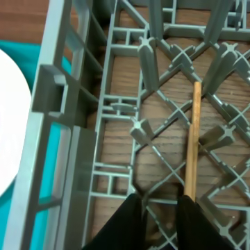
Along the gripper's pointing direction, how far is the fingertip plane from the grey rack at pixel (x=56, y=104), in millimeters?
67 millimeters
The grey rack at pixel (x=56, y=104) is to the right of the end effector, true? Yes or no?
No
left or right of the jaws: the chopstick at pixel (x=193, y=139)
Right
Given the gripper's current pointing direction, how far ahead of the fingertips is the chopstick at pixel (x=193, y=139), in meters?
0.094 meters
